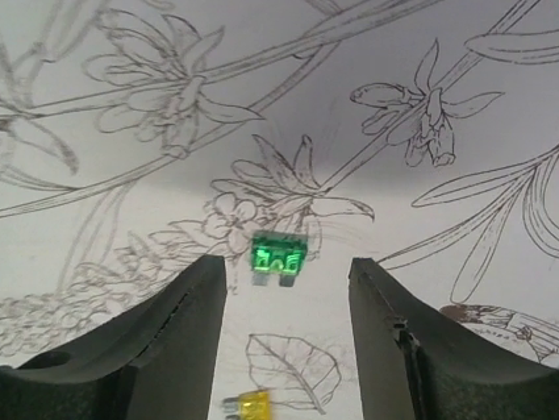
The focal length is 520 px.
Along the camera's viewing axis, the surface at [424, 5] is 146 millimetres out.
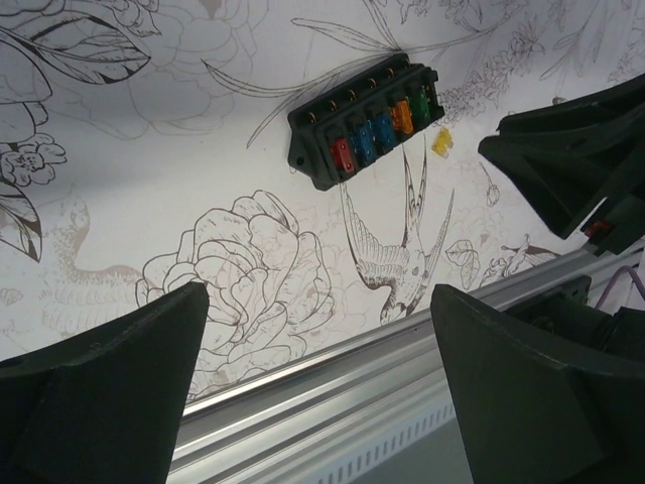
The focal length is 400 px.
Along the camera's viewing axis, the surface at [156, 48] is 182 millimetres out.
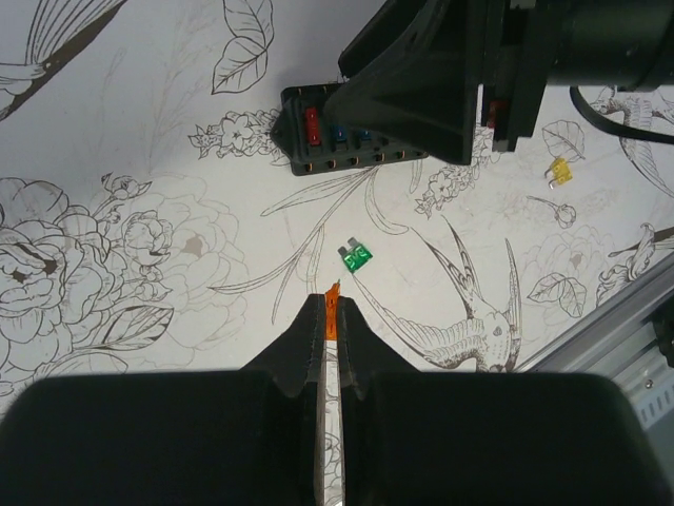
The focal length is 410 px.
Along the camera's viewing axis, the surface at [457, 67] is 164 millimetres out.
